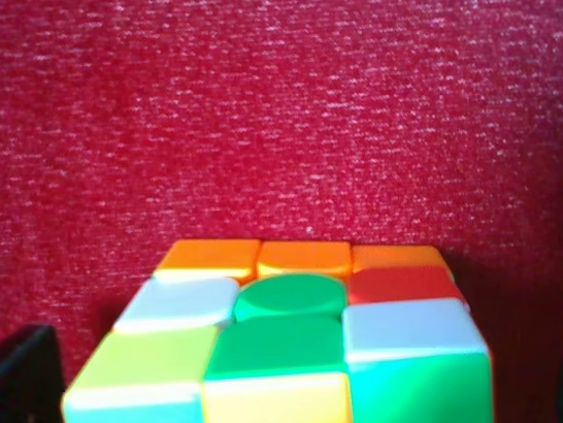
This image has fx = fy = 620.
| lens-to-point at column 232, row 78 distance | 5 inches |
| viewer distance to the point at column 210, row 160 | 5 inches |
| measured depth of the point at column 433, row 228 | 5 inches |
